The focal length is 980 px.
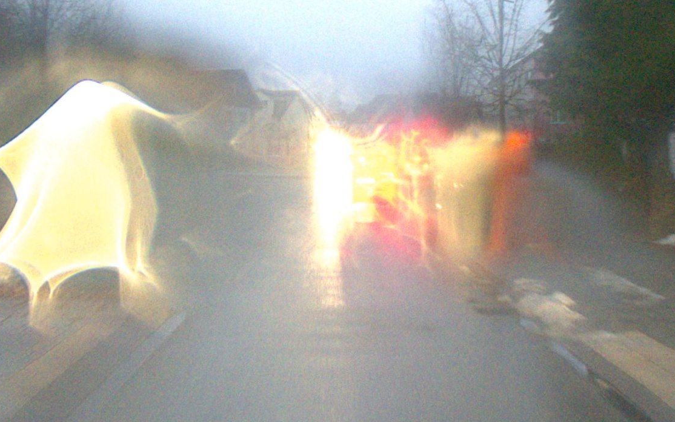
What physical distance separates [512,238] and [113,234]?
28.3 ft

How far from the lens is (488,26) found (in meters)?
17.8

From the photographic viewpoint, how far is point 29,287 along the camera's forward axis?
9826mm

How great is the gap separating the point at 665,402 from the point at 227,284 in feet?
20.3

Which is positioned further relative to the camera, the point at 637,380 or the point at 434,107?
the point at 434,107

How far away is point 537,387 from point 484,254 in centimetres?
835

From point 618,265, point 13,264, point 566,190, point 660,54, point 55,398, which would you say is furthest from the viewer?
point 566,190

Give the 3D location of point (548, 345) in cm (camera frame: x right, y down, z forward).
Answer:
(178, 107, 826)

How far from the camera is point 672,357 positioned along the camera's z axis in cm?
753

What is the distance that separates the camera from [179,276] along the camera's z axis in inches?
475

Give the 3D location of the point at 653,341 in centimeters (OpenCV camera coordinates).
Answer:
(262, 102, 813)

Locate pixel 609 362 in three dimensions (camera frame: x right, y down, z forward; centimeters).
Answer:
(209, 110, 755)

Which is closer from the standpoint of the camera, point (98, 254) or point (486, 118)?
point (98, 254)

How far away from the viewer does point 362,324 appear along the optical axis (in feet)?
29.9

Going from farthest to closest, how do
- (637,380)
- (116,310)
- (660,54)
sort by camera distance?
(660,54)
(116,310)
(637,380)

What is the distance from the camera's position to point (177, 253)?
48.4ft

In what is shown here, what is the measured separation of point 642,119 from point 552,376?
12411mm

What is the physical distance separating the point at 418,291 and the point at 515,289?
4.15ft

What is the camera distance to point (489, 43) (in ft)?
58.8

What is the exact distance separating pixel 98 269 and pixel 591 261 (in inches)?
277

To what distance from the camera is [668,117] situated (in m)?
16.5

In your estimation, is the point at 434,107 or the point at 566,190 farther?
the point at 434,107

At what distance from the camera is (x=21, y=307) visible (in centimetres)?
921
